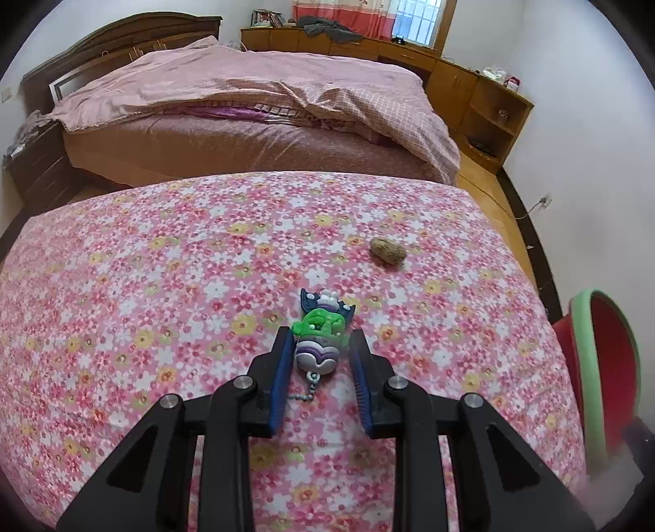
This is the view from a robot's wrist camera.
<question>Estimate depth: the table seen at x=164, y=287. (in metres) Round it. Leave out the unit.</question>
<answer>0.13</answer>
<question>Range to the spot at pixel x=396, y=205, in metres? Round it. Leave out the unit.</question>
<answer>0.20</answer>
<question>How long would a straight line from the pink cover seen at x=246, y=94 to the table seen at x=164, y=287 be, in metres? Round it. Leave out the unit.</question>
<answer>0.62</answer>
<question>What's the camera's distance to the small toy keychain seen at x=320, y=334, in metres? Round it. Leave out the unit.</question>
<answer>0.11</answer>
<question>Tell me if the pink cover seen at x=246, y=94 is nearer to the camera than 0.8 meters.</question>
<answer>yep</answer>
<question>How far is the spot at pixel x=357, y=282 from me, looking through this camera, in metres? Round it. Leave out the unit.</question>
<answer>0.15</answer>
